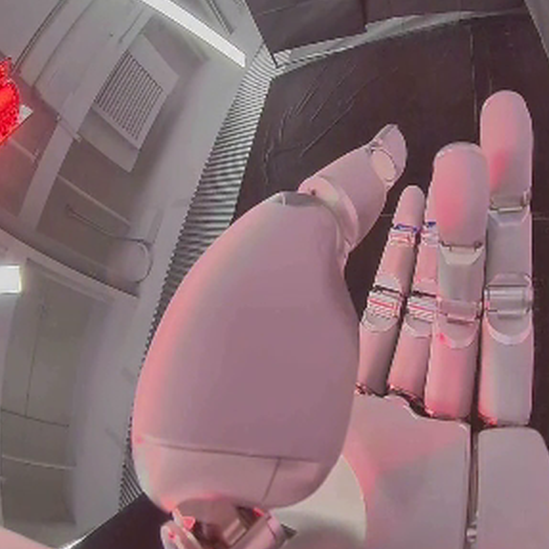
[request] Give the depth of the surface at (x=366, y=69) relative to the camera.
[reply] That's 90.9 centimeters.
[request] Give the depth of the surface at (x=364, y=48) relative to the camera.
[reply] That's 95.2 centimeters.
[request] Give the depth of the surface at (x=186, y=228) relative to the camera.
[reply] That's 141.6 centimeters.
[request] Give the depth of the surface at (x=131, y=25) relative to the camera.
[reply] That's 115.8 centimeters.
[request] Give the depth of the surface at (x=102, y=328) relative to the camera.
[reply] That's 140.9 centimeters.
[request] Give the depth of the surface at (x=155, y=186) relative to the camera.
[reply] That's 159.7 centimeters.
